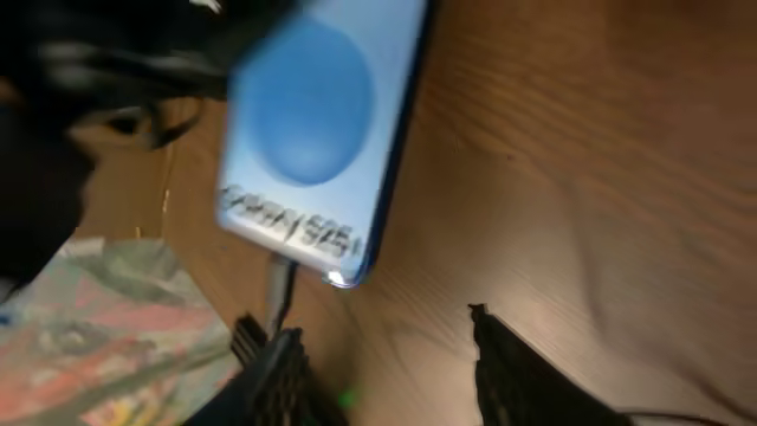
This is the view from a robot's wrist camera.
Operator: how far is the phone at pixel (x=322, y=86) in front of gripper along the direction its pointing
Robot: 60 mm
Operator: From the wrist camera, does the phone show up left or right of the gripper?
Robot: left
